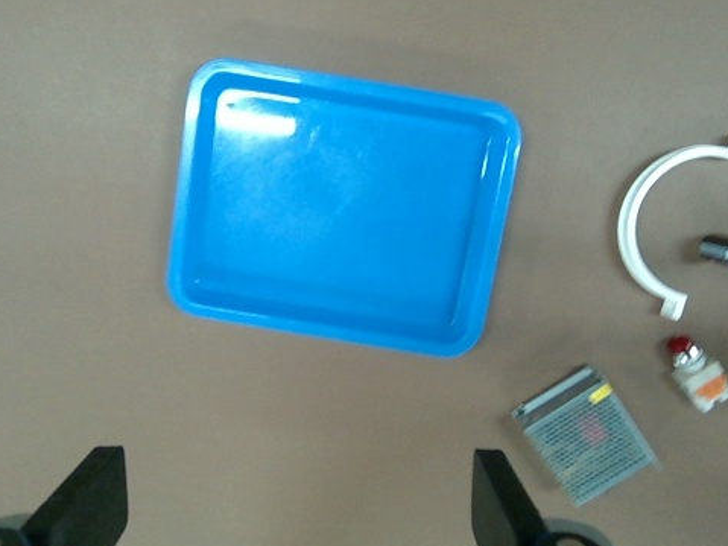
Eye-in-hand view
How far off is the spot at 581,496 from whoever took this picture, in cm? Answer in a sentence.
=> The camera is 65.9 centimetres from the spot at 581,496.
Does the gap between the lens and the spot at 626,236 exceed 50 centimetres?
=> yes
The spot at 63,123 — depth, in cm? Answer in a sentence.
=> That's 60.0 centimetres.
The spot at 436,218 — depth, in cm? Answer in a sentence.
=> It's 63.0 centimetres away.
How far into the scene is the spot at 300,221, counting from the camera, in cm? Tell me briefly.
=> Depth: 62.7 centimetres.
